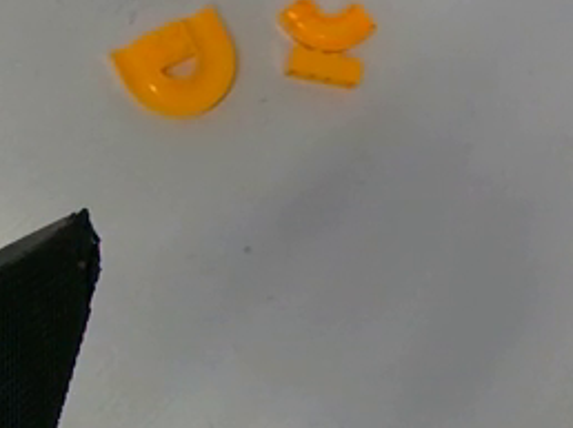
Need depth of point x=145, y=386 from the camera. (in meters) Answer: 0.369 m.
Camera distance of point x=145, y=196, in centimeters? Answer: 37.2 cm.
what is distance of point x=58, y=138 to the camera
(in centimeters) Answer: 36.7 cm.
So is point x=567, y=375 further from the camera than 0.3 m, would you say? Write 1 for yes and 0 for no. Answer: 1
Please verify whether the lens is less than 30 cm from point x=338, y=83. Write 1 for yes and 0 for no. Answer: 0
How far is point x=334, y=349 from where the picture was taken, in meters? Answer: 0.383 m.
